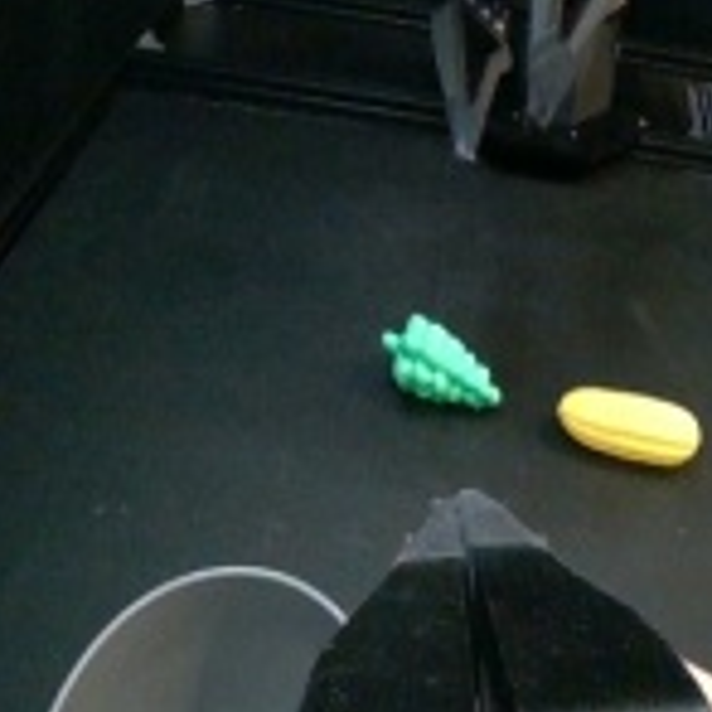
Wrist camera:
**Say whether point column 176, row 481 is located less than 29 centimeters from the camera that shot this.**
No

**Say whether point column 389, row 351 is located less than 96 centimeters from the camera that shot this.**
Yes

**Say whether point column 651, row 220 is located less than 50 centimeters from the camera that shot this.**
No

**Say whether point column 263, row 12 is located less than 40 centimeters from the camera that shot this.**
No

